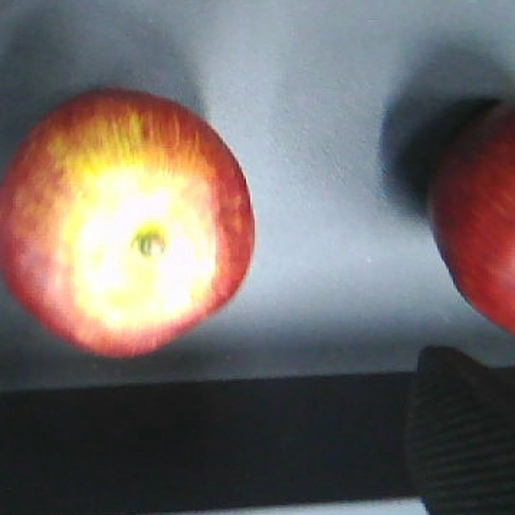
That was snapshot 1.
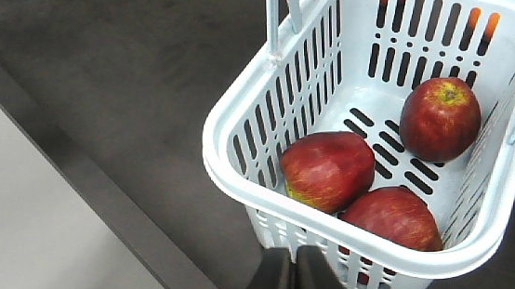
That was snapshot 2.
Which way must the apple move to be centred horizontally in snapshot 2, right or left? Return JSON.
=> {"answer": "left"}
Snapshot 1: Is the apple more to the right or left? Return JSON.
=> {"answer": "left"}
